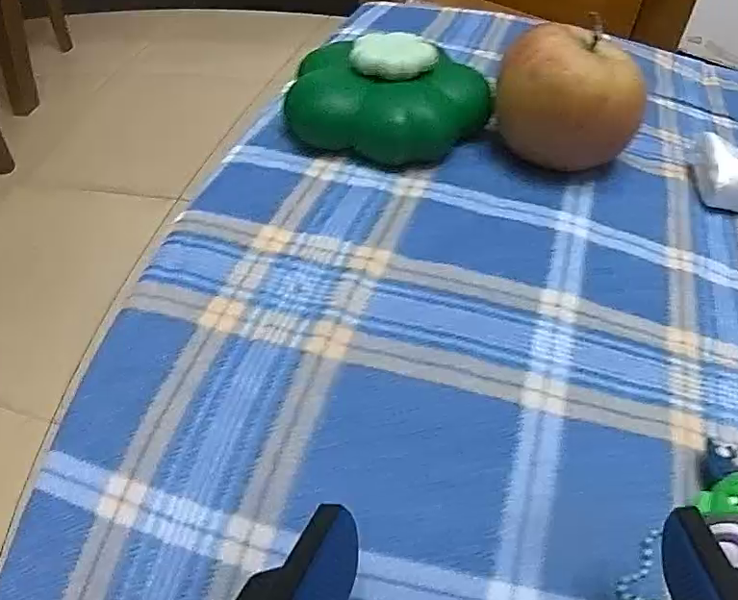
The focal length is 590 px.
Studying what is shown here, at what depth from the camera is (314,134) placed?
0.25m

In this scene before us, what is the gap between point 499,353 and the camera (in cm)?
18.0

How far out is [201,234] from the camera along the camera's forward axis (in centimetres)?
21.4

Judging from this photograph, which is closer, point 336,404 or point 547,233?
point 336,404

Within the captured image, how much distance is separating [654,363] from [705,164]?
0.407ft

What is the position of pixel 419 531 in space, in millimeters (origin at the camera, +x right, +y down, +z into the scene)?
(11, 58, 140)

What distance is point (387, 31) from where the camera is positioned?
35.5cm

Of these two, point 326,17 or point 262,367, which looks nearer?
point 262,367

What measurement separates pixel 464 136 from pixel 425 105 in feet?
0.09

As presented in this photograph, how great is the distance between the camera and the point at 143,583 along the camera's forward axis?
12.8 centimetres

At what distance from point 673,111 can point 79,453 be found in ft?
1.12

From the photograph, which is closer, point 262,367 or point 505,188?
point 262,367

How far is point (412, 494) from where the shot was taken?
0.15m

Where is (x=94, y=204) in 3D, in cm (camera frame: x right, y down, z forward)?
(-58.6, -20.7, 114.4)

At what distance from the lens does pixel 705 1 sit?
4.572ft

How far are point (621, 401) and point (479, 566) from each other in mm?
72

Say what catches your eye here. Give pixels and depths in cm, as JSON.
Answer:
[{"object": "apple", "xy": [570, 98], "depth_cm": 21.7}, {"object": "green flower-shaped container", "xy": [385, 103], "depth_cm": 23.7}, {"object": "blue plaid tablecloth", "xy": [486, 343], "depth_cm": 18.3}]

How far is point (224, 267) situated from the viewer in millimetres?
202
